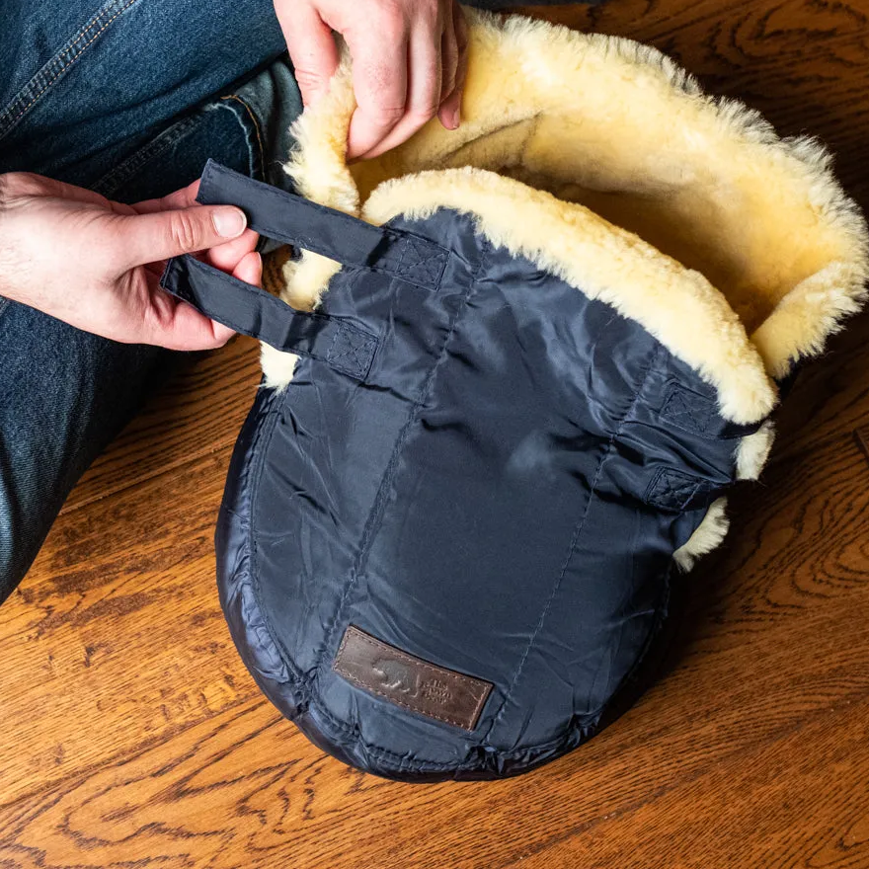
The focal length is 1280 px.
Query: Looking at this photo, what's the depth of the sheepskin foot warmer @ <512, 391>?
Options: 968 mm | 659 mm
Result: 659 mm
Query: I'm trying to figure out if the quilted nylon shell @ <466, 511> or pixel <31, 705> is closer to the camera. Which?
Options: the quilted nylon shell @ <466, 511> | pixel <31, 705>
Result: the quilted nylon shell @ <466, 511>
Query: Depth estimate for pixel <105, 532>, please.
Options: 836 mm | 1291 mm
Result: 836 mm
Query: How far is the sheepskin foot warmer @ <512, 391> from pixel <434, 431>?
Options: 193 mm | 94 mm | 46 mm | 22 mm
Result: 46 mm
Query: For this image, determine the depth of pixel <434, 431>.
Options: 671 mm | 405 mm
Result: 671 mm
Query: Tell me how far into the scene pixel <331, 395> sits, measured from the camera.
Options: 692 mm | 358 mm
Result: 692 mm
